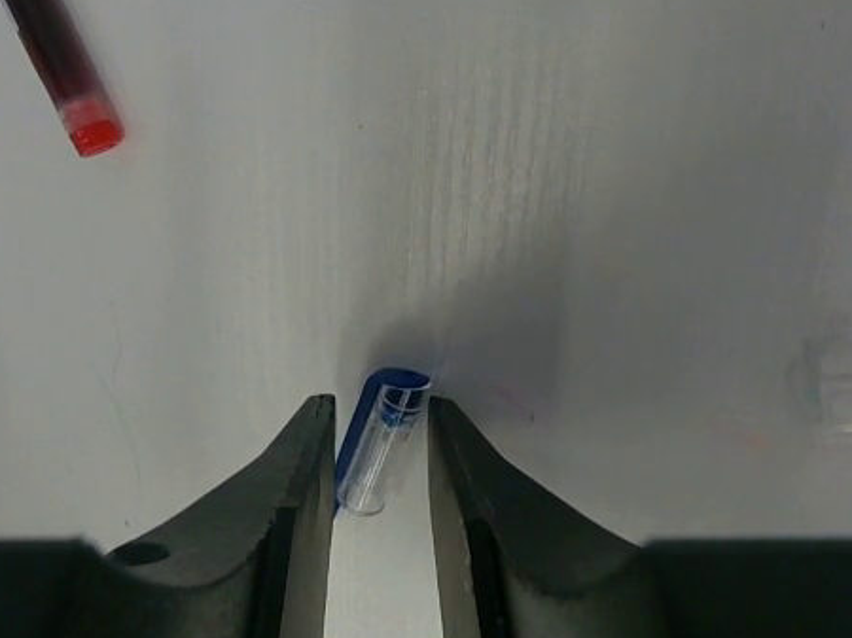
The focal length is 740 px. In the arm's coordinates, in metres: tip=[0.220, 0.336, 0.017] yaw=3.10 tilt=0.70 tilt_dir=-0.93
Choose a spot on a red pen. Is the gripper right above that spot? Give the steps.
Red pen: pixel (52, 42)
Spot straight below the gripper: (391, 408)
Error right in the picture ≈ -0.076 m
Error up in the picture ≈ 0.072 m
Picture right, in the arm's axes = (cos(yaw), sin(yaw)) = (cos(3.10), sin(3.10)) = (-0.999, 0.042)
Picture up, in the arm's axes = (-sin(yaw), cos(yaw)) = (-0.042, -0.999)
Move = error right × picture right + error up × picture up = -0.076 × (-0.999, 0.042) + 0.072 × (-0.042, -0.999) = (0.073, -0.075) m
Goal = tip + move = (0.220, 0.336) + (0.073, -0.075) = (0.293, 0.261) m
Distance to move = √(0.073² + (-0.075)²) = 0.105 m
Lined up (within 0.02 m)? 0.105 ≥ 0.02, so no
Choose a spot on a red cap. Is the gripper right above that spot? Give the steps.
Red cap: pixel (89, 122)
Spot straight below the gripper: (391, 408)
Error right in the picture ≈ -0.068 m
Error up in the picture ≈ 0.055 m
Picture right, in the arm's axes = (cos(yaw), sin(yaw)) = (cos(3.10), sin(3.10)) = (-0.999, 0.042)
Picture up, in the arm's axes = (-sin(yaw), cos(yaw)) = (-0.042, -0.999)
Move = error right × picture right + error up × picture up = -0.068 × (-0.999, 0.042) + 0.055 × (-0.042, -0.999) = (0.066, -0.058) m
Goal = tip + move = (0.220, 0.336) + (0.066, -0.058) = (0.286, 0.278) m
Distance to move = √(0.066² + (-0.058)²) = 0.088 m
Lined up (within 0.02 m)? 0.088 ≥ 0.02, so no
